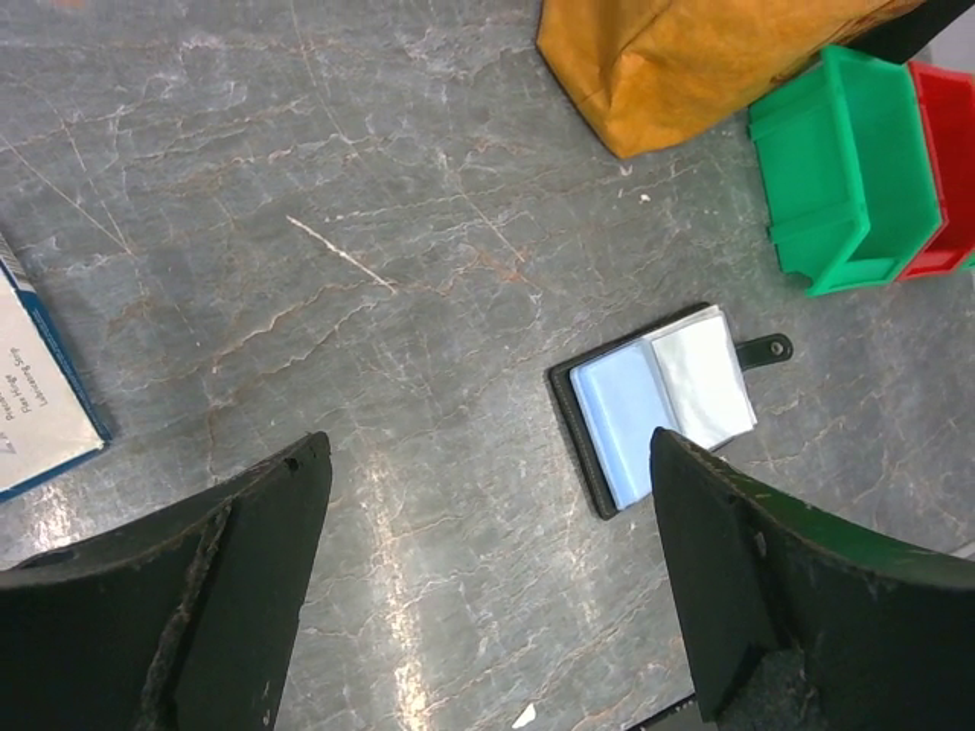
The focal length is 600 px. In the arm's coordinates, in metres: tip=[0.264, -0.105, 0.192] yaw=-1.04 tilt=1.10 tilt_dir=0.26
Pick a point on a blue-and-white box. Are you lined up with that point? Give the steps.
Blue-and-white box: pixel (52, 430)
Going straight down, the gripper lands at: (326, 457)
Offset right in the image ≈ -0.112 m
Offset up in the image ≈ 0.009 m
Image right, in the arm's axes = (cos(yaw), sin(yaw)) = (cos(-1.04), sin(-1.04)) = (0.506, -0.862)
Image up, in the arm's axes = (-sin(yaw), cos(yaw)) = (0.862, 0.506)
Move = offset right * image right + offset up * image up = -0.112 * (0.506, -0.862) + 0.009 * (0.862, 0.506) = (-0.049, 0.101) m
Goal = tip + move = (0.264, -0.105) + (-0.049, 0.101) = (0.215, -0.004) m
Distance to move = sqrt((-0.049)^2 + 0.101^2) = 0.112 m
Lined up (within 0.02 m)? 0.112 >= 0.02, so no
